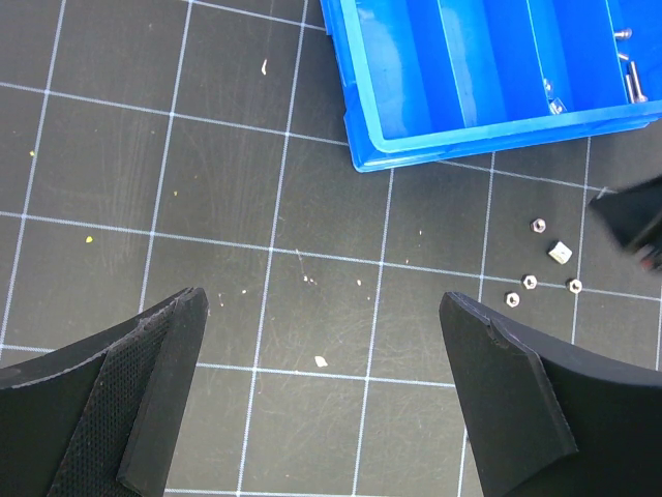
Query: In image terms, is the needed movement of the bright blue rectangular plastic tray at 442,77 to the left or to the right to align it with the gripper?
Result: left
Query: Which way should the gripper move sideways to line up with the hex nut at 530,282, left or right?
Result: right
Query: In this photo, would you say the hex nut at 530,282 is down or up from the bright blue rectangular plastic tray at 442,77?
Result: down
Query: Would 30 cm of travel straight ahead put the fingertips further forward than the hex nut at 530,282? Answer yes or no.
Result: yes
